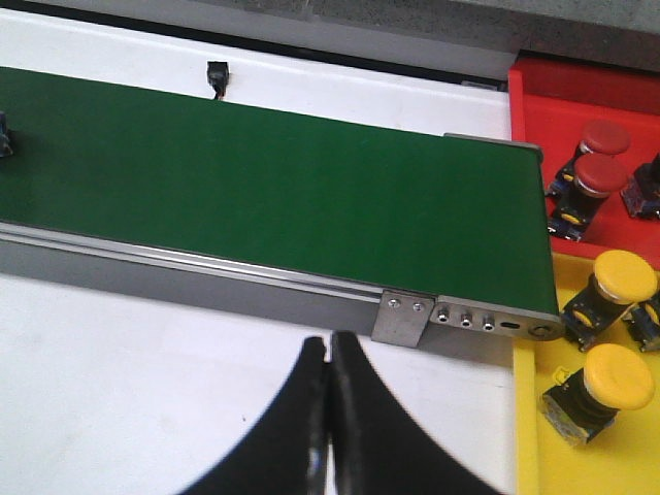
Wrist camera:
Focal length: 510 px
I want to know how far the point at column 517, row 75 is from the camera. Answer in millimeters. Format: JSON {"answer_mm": 525}
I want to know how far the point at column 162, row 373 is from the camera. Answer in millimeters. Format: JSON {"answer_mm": 348}
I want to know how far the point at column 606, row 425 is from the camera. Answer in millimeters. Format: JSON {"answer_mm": 309}
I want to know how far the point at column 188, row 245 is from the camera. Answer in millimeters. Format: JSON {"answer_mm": 327}
